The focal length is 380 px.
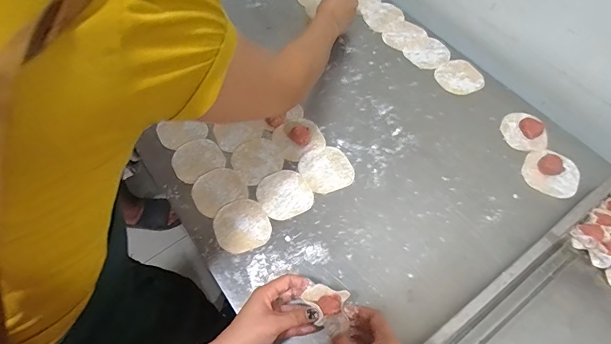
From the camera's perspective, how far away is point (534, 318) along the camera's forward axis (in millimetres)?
497

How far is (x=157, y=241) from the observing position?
1.36 metres

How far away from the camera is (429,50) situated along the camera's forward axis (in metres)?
0.73

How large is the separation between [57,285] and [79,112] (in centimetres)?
17.2

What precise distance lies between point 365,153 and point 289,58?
0.21 m

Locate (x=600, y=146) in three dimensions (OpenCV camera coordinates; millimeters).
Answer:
(498, -43, 637)

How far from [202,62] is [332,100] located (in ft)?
1.31

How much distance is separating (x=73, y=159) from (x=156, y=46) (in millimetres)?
100

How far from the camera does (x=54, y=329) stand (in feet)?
1.14

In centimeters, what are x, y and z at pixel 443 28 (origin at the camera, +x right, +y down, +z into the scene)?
(27.4, -28.3, 74.7)

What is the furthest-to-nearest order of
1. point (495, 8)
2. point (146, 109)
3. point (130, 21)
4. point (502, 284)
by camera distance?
point (495, 8)
point (502, 284)
point (146, 109)
point (130, 21)

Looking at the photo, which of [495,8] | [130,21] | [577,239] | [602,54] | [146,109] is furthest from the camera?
[495,8]

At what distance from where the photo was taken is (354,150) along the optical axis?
63.0 cm

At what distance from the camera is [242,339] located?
1.361 feet

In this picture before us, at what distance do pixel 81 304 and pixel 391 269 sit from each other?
380 mm

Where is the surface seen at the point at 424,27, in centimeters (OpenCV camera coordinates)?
(24.2, -29.3, 77.0)

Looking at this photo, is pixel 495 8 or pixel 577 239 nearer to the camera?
pixel 577 239

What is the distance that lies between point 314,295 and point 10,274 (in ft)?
0.99

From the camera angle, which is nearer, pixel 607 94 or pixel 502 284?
pixel 502 284

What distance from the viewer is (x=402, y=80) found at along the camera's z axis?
705 mm

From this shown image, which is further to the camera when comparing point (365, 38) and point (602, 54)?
point (365, 38)

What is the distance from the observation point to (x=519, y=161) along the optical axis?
61.3 cm

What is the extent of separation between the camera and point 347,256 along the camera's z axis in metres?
0.54
